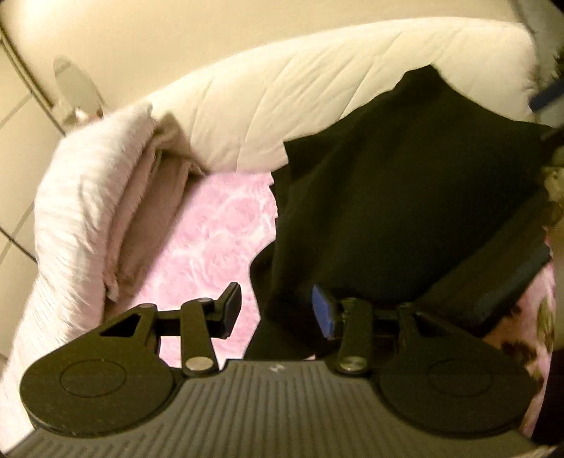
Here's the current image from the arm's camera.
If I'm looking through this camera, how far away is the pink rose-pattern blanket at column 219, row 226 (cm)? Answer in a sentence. The pink rose-pattern blanket at column 219, row 226 sits about 60.6 cm away.
